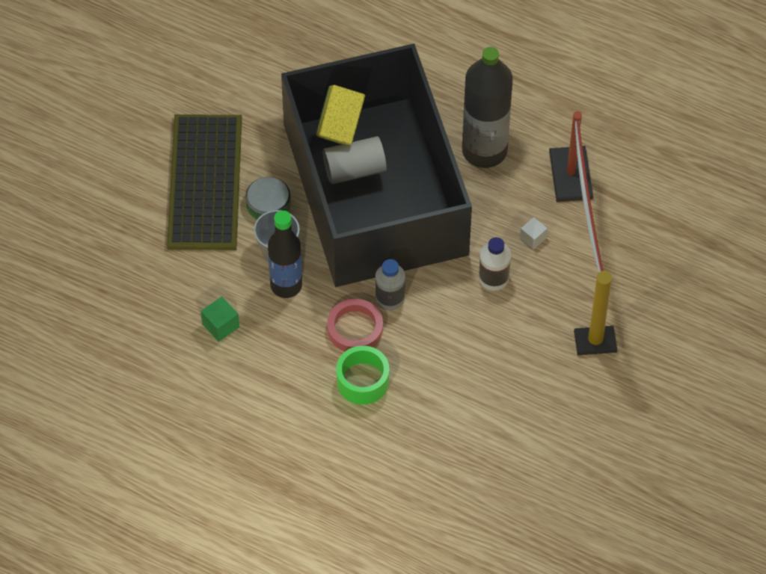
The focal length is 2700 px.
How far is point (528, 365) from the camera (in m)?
4.936
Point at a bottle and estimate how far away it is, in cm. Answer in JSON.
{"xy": [284, 258], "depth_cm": 488.8}
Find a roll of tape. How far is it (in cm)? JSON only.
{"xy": [350, 308], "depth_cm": 498.1}
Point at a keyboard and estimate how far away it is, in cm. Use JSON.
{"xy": [205, 182], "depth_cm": 512.3}
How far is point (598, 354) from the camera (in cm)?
494.8
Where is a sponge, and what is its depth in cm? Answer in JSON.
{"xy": [339, 115], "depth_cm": 502.9}
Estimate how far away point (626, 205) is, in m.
5.115
